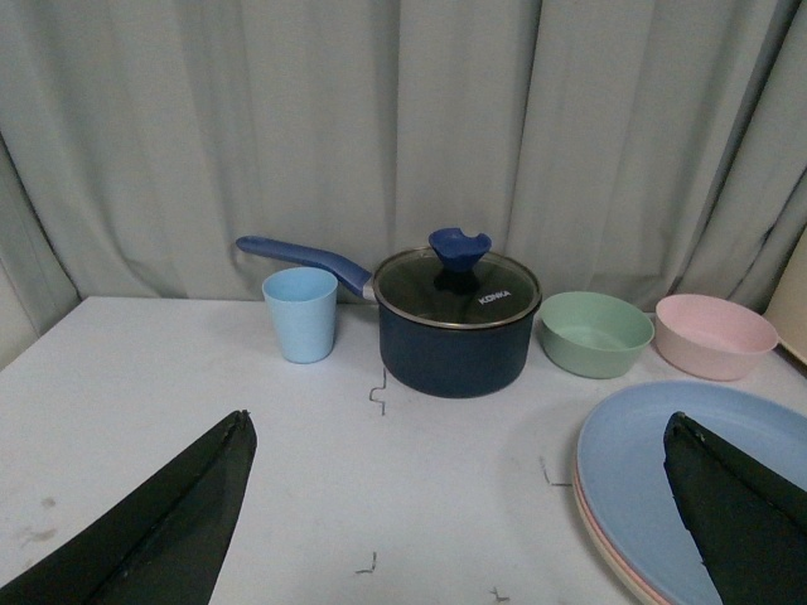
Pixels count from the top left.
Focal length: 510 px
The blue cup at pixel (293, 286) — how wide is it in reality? That'd be about 6.4cm.
